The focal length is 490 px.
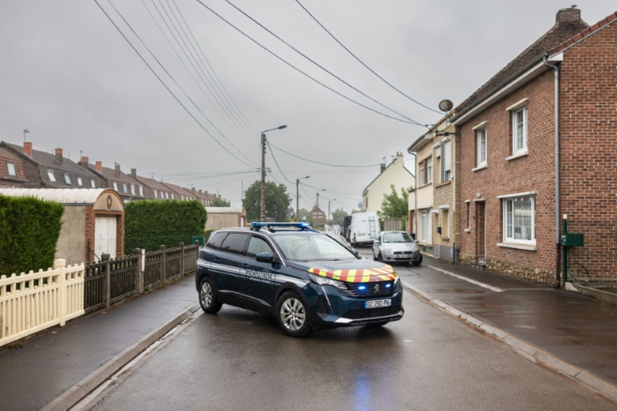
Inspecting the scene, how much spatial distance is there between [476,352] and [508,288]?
672 centimetres

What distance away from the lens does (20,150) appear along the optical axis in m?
54.2

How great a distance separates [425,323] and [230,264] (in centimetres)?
362

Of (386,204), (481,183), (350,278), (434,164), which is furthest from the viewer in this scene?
(386,204)

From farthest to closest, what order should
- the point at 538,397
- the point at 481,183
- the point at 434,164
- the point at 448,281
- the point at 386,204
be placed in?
the point at 386,204
the point at 434,164
the point at 481,183
the point at 448,281
the point at 538,397

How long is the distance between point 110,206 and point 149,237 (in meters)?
6.38

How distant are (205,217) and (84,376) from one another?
22484 mm

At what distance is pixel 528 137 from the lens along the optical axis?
46.8ft

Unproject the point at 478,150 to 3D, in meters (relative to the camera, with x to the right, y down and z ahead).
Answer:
(6.59, -2.14, 18.97)

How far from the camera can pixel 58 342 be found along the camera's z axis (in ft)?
22.2

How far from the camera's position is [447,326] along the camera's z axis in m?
8.25

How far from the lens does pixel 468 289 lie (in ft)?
41.7

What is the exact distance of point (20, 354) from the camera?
614 cm

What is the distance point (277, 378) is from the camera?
5340 mm

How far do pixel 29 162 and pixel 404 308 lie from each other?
5382cm

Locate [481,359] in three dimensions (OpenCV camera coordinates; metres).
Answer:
(2.17, 1.94, 6.14)

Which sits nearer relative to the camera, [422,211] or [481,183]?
[481,183]

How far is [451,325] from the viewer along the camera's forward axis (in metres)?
8.34

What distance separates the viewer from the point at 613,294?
9.98 metres

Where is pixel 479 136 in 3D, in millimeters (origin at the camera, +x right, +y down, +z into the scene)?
(6595, -2668, 18844)

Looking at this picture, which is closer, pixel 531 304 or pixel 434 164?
pixel 531 304

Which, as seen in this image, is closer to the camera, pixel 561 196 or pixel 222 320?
pixel 222 320

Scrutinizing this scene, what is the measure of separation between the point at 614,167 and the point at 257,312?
981 cm
